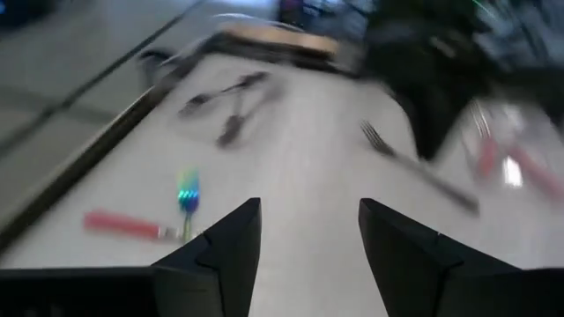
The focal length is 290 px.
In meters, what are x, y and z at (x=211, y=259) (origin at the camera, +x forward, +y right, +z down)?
(0.062, -0.016, 0.021)

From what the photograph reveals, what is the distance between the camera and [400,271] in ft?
0.250

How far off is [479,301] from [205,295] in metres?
0.049

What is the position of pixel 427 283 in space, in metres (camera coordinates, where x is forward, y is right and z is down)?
(0.064, 0.033, 0.028)

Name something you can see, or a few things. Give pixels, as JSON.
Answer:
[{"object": "teal fork", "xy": [188, 198]}]

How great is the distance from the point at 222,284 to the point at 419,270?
46 millimetres

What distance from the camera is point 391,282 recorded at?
8.1 cm

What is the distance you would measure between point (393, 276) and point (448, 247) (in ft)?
0.064

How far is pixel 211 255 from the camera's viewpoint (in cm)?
6.3

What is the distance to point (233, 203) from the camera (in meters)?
0.388

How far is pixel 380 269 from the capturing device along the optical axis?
0.089 metres

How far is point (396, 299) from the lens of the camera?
79mm

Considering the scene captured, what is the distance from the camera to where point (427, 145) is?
258 millimetres

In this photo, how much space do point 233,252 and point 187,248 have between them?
11 mm

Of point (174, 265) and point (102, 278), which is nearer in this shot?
point (102, 278)

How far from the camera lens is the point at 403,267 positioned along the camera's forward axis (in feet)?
0.246
